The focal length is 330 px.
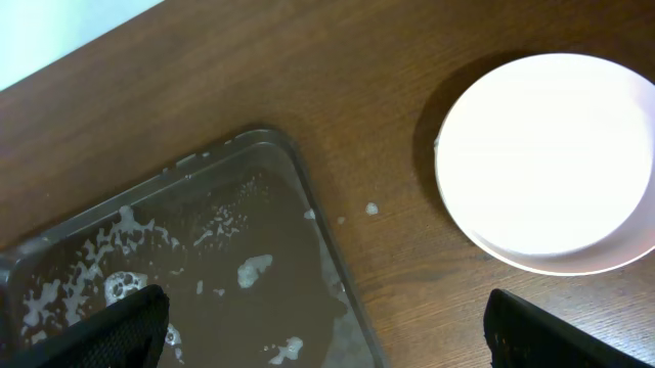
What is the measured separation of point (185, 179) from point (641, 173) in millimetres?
435

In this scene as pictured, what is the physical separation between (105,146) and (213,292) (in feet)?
0.74

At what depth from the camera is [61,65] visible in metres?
0.43

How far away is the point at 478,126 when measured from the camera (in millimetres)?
310

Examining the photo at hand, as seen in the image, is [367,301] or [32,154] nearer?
[367,301]

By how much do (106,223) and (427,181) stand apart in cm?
35.9

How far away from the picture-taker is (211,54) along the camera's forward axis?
39.2 centimetres

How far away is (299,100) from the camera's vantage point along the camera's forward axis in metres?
0.36

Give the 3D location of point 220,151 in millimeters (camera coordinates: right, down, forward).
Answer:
(-113, -34, 360)

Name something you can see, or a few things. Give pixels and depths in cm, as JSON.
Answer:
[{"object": "foamy tray", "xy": [304, 189], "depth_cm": 33.9}, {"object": "plates", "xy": [542, 153], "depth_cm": 30.0}]

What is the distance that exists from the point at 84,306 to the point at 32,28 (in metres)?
0.33

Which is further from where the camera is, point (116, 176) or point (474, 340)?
point (116, 176)

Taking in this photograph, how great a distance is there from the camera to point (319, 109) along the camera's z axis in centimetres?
35.4

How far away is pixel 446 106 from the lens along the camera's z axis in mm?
328

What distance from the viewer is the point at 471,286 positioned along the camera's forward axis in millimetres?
299

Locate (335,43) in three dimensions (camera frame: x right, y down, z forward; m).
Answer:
(0.012, -0.153, 0.362)

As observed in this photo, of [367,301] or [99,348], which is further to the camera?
[367,301]

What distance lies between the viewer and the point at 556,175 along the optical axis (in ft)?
0.97
